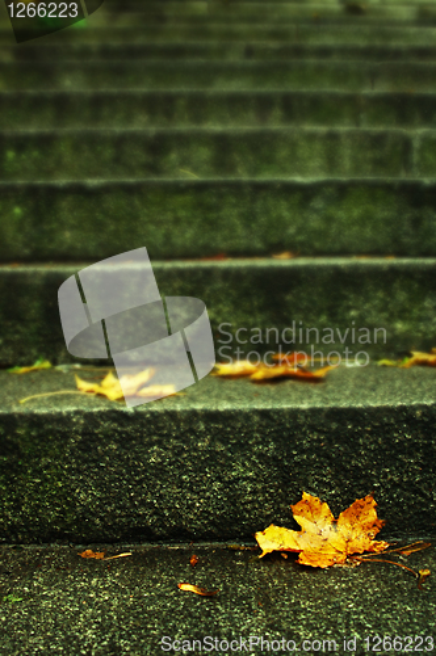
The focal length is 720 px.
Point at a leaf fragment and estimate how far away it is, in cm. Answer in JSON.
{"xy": [326, 533], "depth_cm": 73.7}
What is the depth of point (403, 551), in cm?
73.5
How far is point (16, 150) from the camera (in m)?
1.049
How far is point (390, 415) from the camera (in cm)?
73.9
